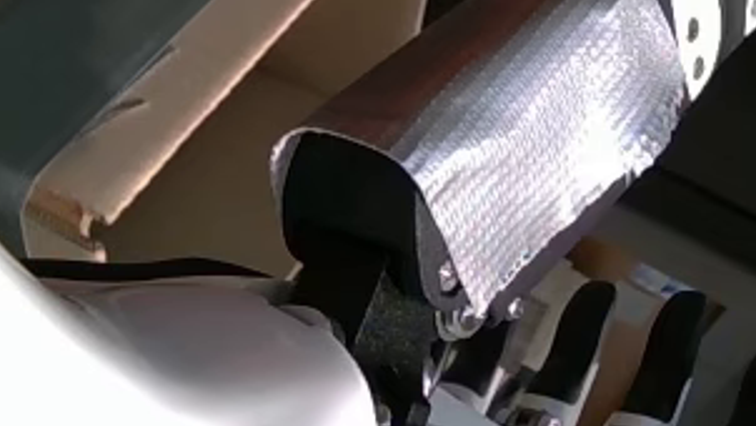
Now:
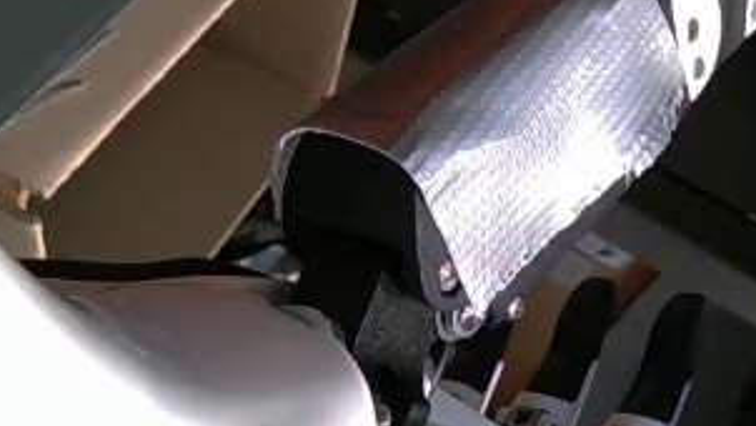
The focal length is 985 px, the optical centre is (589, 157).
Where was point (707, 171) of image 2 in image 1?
out of view
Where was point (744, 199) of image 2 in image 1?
out of view
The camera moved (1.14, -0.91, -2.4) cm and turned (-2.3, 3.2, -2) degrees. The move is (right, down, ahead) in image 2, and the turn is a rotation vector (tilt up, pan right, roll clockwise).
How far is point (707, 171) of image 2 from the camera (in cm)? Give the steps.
Same point in image 1: out of view, so can't triangulate
Depth ≈ 286.9 cm
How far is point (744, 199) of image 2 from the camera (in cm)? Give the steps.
Same point in image 1: out of view, so can't triangulate
Depth ≈ 288.6 cm
